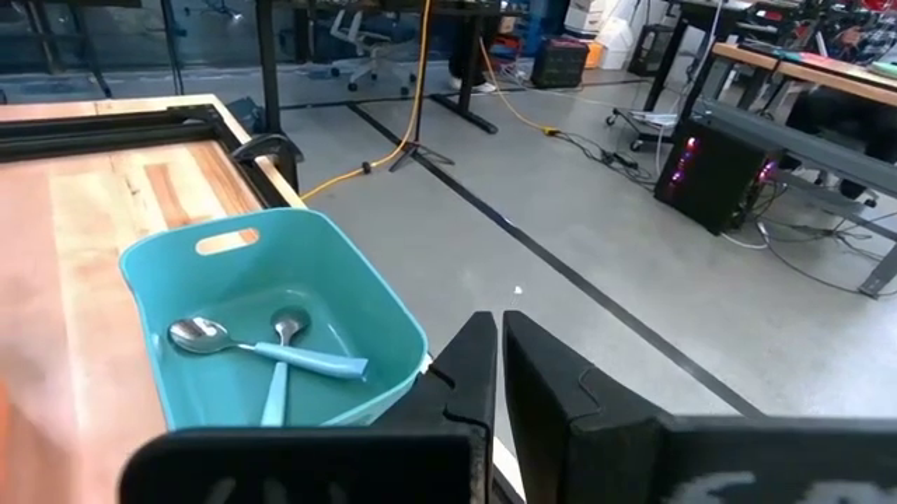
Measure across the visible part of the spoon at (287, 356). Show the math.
True span ≈ 15.1 cm
Endpoints: (170, 328), (361, 375)
Apparent span = √((361 - 170)² + (375 - 328)²) = 197 px
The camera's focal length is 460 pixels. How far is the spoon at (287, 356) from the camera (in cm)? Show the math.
Depth = focal length · true span / apparent span = 460 · 15.1 / 197 = 35.3 cm
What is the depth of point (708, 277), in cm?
209.3
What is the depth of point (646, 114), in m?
3.465
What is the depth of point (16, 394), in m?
0.298
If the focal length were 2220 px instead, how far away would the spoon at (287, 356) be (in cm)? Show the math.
Depth = focal length · true span / apparent span = 2220 · 15.1 / 197 = 170.2 cm
